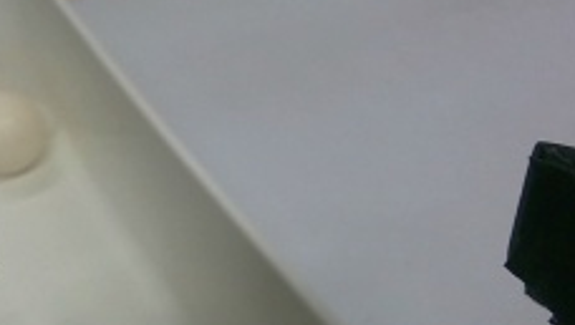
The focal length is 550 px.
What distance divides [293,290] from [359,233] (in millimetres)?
136

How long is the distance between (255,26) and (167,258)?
20.7cm

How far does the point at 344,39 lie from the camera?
37.1cm

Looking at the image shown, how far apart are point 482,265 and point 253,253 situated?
0.509 ft

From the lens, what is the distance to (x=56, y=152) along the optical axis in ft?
0.89

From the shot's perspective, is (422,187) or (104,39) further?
(104,39)

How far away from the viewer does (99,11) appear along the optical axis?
365 millimetres

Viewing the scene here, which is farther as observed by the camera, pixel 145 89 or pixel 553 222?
pixel 145 89

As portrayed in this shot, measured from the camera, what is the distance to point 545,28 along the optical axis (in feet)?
1.32

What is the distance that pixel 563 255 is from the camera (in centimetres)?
8.6

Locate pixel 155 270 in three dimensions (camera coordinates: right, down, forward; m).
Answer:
(-0.057, 0.046, 0.230)

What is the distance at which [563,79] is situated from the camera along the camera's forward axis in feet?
1.20

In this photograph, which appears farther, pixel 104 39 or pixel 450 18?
pixel 450 18

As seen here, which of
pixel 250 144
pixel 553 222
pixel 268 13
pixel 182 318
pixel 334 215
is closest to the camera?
pixel 553 222

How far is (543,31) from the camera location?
1.310 feet

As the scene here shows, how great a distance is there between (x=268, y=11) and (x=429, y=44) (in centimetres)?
11.0

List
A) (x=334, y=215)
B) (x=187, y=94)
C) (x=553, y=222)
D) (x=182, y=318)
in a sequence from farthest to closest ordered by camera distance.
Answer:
(x=187, y=94) → (x=334, y=215) → (x=182, y=318) → (x=553, y=222)

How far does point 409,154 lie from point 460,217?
4.3 centimetres

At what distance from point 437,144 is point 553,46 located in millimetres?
136

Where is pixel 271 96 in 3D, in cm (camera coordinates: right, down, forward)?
(-1.1, -3.9, 32.4)

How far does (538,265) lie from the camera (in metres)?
0.09

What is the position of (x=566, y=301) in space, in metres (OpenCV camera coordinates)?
(0.039, 0.020, 0.086)

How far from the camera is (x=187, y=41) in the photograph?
1.157ft
